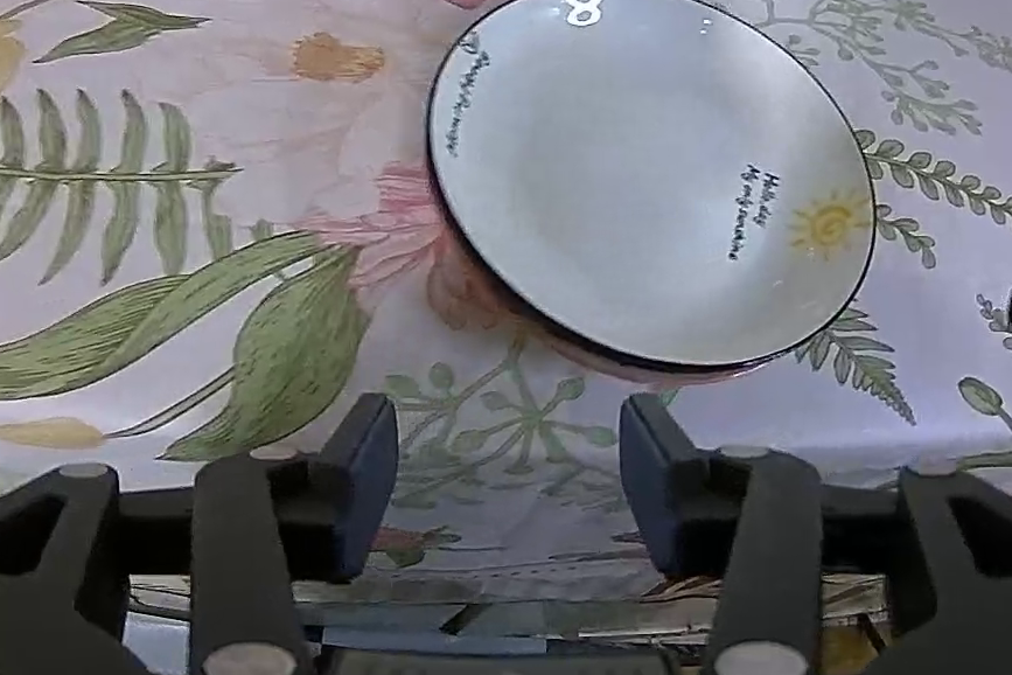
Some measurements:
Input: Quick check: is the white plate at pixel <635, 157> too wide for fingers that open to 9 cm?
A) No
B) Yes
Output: B
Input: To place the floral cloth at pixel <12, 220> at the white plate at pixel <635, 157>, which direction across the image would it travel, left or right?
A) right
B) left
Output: A
